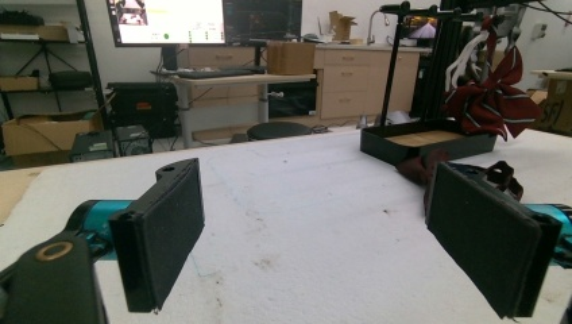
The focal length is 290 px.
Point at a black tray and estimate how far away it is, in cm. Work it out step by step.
Location: (463, 145)
Endpoints: (360, 146), (494, 135)
Size in the image = sqrt((494 - 360)^2 + (146 - 135)^2) = 134 px
Real size ≈ 19.8 cm
Distance from the camera = focal length * real size / size in the image = 290 * 19.8 / 134 = 42.9 cm
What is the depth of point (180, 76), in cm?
139.6
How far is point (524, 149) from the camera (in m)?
0.46
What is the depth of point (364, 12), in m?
2.88
